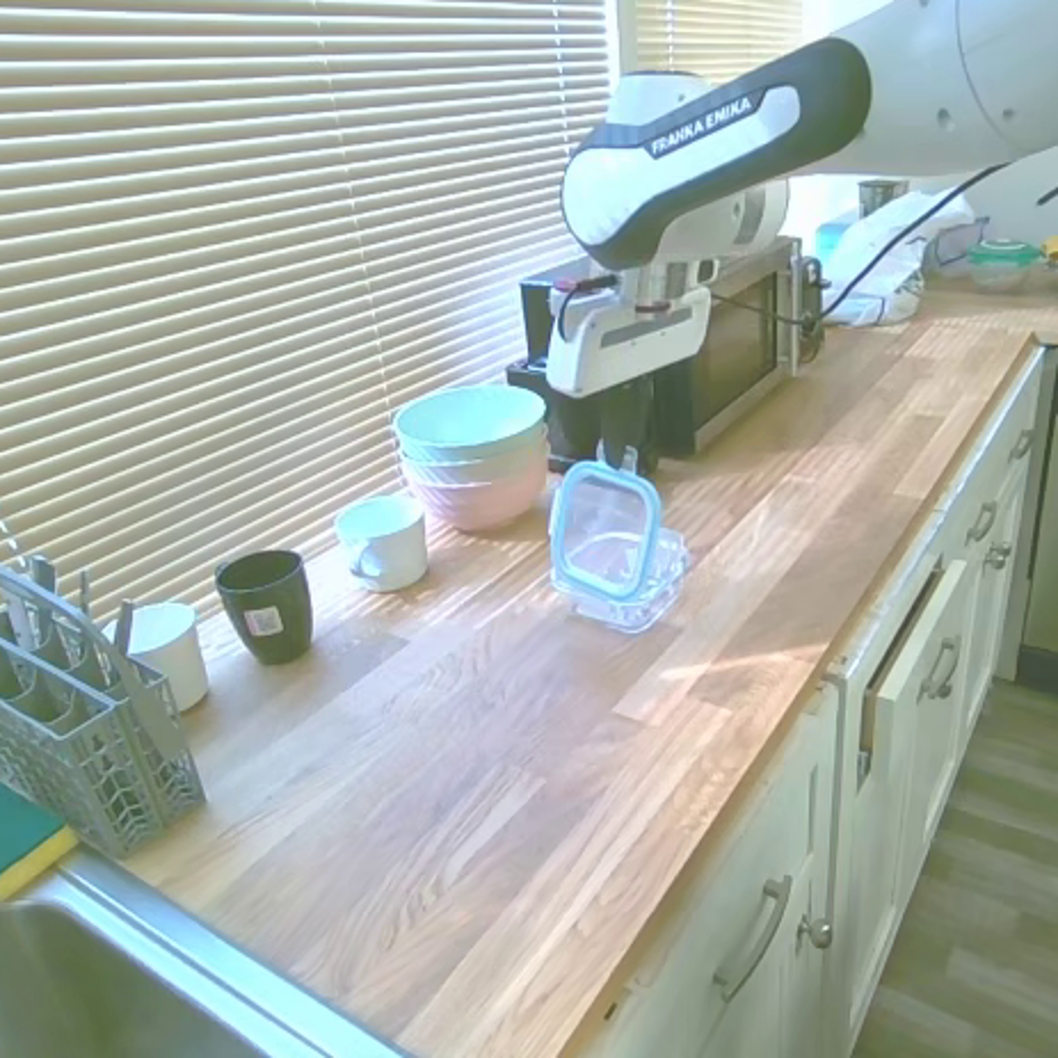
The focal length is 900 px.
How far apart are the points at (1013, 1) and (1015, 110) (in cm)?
5.0
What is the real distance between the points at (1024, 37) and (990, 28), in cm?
1.9
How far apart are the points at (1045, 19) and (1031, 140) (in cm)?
6.5
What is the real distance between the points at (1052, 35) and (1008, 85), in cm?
2.9
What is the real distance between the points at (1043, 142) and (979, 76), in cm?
5.3
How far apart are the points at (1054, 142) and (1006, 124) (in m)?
0.033
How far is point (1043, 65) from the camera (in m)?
0.428
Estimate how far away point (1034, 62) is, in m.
0.430
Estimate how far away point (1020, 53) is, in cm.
43.1
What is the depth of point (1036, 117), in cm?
45.2
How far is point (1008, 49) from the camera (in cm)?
43.3
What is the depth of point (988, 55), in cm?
44.2
